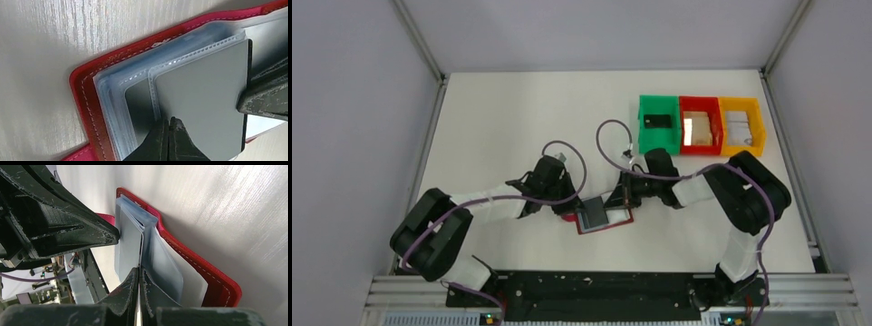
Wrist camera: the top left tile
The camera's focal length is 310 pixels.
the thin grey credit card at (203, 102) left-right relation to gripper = right
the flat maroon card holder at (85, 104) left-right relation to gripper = left
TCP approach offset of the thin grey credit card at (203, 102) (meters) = 0.015
